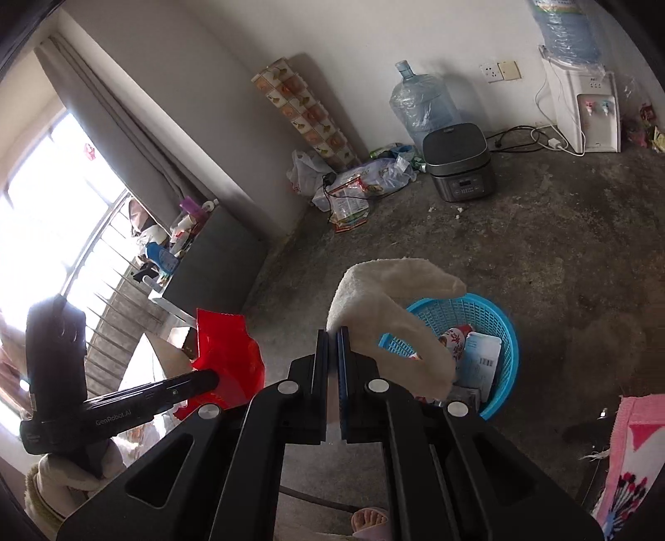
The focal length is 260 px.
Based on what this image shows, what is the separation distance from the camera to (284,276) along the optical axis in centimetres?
119.1

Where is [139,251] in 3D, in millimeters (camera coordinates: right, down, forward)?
(-1255, -160, 1349)

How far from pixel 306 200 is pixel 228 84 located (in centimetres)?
85.6

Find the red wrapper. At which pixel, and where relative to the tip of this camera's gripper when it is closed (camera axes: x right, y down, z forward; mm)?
(227, 354), offset (-79, 24, 49)

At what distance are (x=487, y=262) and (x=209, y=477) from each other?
75.5 cm

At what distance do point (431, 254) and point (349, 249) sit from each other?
35.7 centimetres

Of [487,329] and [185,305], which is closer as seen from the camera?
[487,329]

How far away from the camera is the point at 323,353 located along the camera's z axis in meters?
0.100

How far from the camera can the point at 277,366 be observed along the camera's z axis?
880 mm

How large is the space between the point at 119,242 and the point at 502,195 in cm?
273.7

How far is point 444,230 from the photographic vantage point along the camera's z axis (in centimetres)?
78.5

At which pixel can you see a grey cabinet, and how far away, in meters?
(216,258), 1.175 meters

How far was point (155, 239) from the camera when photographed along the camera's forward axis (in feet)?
4.384

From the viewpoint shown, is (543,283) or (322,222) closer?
(543,283)

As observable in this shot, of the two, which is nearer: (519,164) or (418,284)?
(418,284)

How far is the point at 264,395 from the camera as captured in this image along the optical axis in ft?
0.242

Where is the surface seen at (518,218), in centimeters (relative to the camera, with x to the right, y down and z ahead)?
(58.7, -17.7, 62.3)

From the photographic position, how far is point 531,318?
0.465 metres

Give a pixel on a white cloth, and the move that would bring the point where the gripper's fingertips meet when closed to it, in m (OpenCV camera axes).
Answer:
(387, 308), offset (0.029, -0.019, 0.002)

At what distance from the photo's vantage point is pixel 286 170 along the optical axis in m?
1.358
